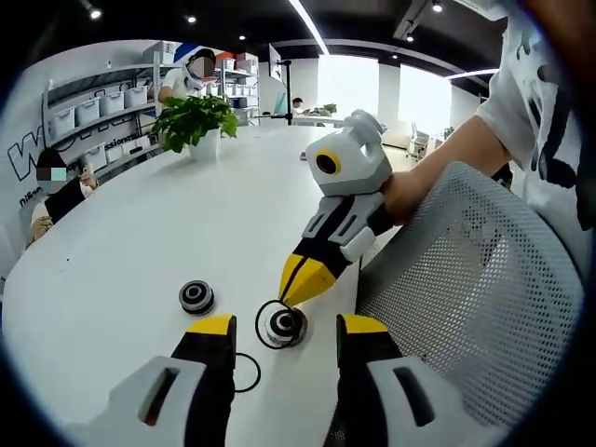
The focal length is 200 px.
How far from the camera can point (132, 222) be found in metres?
0.361

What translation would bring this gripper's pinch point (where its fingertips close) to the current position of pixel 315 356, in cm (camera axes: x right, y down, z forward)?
(1.6, 6.9, 4.8)

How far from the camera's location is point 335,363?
6.12 inches

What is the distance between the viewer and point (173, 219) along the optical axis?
0.367 m

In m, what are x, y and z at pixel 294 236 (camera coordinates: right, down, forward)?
(-0.002, 0.015, 0.323)

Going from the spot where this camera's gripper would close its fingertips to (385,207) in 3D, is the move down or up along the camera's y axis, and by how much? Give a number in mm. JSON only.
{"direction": "up", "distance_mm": 78}

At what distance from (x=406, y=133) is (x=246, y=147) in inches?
202.49

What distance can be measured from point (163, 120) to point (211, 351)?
0.819 m

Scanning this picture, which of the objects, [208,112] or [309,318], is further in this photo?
[208,112]

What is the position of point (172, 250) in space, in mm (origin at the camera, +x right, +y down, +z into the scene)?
(-209, 39, 288)

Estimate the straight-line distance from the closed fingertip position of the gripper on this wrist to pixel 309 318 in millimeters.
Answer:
97

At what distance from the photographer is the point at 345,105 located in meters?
4.418

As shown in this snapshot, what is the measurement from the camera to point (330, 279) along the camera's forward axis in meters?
0.163

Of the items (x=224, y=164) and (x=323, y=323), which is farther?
(x=224, y=164)

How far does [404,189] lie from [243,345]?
0.239 m

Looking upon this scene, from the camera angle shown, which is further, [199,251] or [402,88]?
[402,88]

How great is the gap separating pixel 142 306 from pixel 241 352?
156mm

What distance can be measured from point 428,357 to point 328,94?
5.680 meters

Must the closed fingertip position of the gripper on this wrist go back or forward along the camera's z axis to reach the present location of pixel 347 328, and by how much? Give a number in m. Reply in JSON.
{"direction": "back", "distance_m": 0.026}

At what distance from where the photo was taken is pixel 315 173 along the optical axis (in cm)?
20.8

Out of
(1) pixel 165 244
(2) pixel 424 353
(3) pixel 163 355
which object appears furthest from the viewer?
(1) pixel 165 244

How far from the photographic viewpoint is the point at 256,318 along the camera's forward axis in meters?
0.199

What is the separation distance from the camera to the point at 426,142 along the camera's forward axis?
3.590 metres

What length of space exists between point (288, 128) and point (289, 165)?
1087 millimetres

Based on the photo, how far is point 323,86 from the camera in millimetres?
4289

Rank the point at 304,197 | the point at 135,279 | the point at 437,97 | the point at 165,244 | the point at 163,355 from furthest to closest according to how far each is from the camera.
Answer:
the point at 437,97 → the point at 304,197 → the point at 165,244 → the point at 135,279 → the point at 163,355

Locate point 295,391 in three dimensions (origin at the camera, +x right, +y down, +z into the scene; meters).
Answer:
(0.000, 0.150, 0.133)
